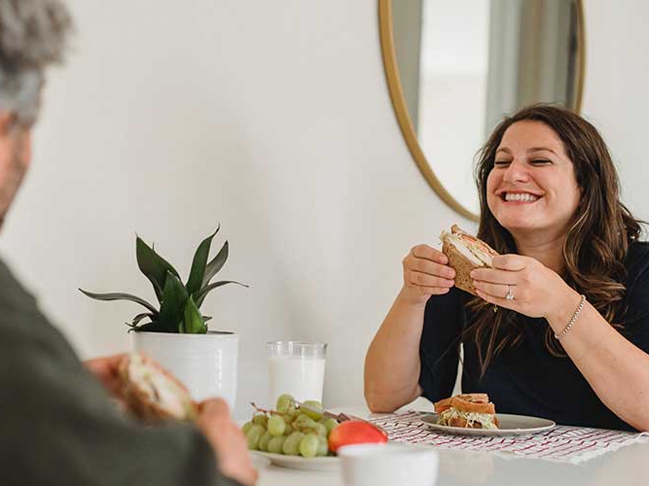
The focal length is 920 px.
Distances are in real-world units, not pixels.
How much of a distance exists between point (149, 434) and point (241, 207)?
1063mm

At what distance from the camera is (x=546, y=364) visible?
180 cm

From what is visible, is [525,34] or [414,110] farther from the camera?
[525,34]

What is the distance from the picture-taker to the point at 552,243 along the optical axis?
1.91 m

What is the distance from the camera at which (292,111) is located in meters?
1.80

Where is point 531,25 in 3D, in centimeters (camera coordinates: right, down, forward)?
(57, -60, 254)

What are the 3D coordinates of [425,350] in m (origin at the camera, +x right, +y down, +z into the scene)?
(0.21, 0.22, 1.91)

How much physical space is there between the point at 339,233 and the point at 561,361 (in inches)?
20.2

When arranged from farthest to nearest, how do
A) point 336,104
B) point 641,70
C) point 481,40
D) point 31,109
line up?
point 641,70 > point 481,40 > point 336,104 > point 31,109

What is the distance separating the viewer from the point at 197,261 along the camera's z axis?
144 cm

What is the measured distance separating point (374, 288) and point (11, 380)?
1437 millimetres

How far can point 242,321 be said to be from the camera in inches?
67.4

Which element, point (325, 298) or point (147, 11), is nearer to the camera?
point (147, 11)

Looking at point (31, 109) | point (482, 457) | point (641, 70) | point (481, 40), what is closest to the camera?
point (31, 109)

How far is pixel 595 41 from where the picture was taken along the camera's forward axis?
9.13 feet

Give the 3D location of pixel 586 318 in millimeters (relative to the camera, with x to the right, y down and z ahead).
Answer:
(445, 128, 1571)

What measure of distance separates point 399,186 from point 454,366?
1.37 feet

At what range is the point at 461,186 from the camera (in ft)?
7.44

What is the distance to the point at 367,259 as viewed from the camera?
1.99 metres

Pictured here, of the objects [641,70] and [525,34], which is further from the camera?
[641,70]

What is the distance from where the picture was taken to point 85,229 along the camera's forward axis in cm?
142

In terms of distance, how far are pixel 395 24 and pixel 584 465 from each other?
1098 millimetres

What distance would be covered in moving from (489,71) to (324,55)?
664mm
